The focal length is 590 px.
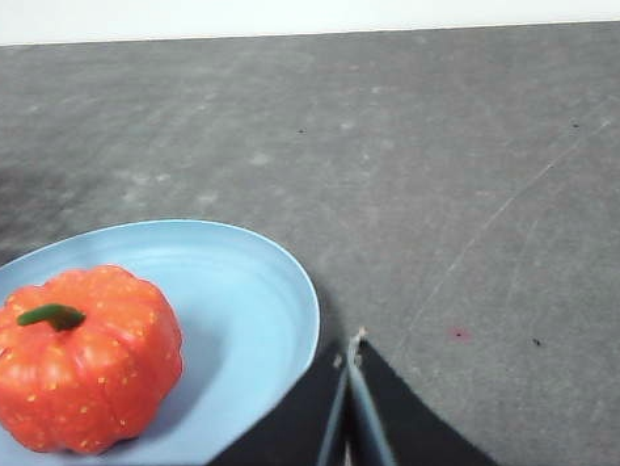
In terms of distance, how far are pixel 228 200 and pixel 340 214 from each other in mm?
84

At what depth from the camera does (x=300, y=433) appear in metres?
0.087

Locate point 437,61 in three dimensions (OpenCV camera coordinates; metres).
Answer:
(0.134, -0.181, 0.618)

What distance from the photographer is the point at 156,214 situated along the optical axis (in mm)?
420

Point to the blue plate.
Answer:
(245, 309)

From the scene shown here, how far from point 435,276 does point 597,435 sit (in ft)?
0.395

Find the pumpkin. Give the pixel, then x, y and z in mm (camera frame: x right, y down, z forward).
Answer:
(76, 356), at (-88, 47, 230)

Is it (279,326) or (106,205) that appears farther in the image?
(106,205)

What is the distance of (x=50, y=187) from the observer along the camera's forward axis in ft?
1.543

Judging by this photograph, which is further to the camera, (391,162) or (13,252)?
(391,162)

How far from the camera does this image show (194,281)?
0.345 m

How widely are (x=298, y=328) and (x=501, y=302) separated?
107mm

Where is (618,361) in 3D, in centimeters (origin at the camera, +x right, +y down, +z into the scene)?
(14.1, 5.9, 26.3)

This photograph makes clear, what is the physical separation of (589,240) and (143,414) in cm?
25.8

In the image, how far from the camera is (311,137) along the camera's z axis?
0.498m

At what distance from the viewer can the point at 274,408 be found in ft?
0.313

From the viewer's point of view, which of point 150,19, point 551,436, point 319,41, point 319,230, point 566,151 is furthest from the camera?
point 150,19

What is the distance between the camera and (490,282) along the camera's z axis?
31.8 centimetres

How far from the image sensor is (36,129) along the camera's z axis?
22.43 inches
